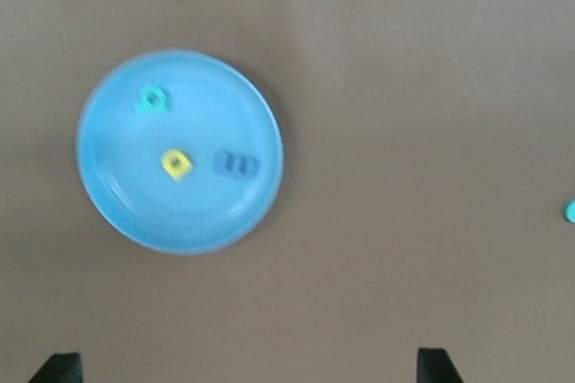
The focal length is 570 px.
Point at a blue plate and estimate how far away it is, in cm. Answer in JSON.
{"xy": [178, 137], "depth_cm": 56.3}
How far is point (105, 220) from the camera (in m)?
0.58
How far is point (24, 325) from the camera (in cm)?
60.4
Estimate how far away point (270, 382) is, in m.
0.61
